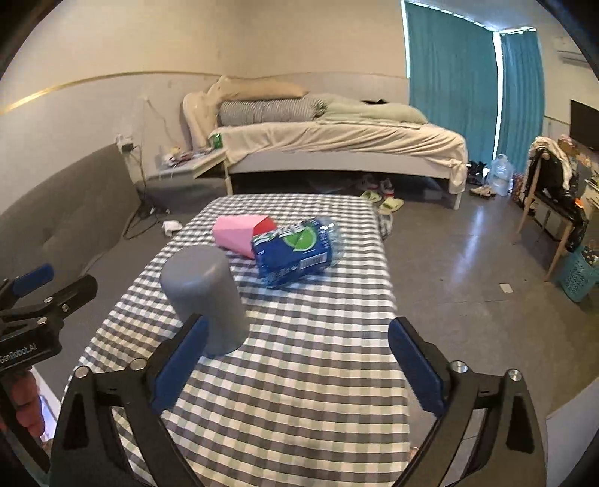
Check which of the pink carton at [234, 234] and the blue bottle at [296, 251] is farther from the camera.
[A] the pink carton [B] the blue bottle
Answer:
A
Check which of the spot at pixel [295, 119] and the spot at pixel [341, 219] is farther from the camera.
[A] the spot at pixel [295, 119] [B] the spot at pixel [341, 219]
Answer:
A
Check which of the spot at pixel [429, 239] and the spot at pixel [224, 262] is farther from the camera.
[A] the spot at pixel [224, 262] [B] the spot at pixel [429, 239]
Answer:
B
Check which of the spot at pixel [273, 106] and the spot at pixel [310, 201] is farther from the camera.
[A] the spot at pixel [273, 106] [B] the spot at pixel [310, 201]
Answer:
A
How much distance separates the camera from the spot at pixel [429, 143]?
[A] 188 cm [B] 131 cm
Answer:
B
